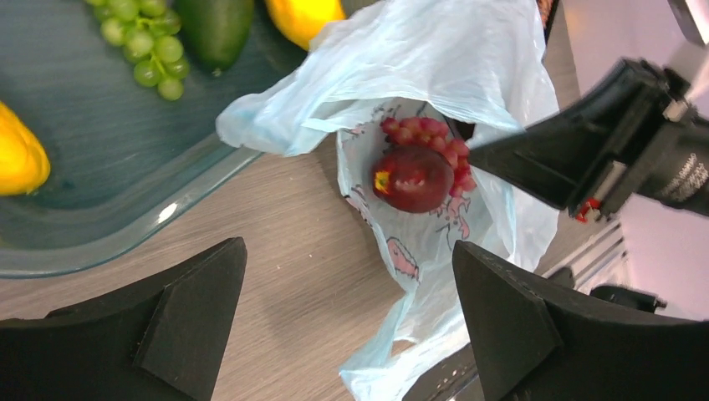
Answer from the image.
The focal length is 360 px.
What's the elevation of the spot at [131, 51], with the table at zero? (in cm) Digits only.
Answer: 2.9
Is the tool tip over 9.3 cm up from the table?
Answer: Yes
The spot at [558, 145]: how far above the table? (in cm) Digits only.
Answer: 19.6
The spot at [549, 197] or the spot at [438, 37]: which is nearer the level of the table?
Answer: spot at [438, 37]
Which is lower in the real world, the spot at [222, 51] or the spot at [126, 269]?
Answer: spot at [126, 269]
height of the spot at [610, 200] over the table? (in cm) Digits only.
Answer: 22.2
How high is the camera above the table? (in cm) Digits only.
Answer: 33.3
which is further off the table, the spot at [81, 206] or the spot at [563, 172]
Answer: spot at [563, 172]
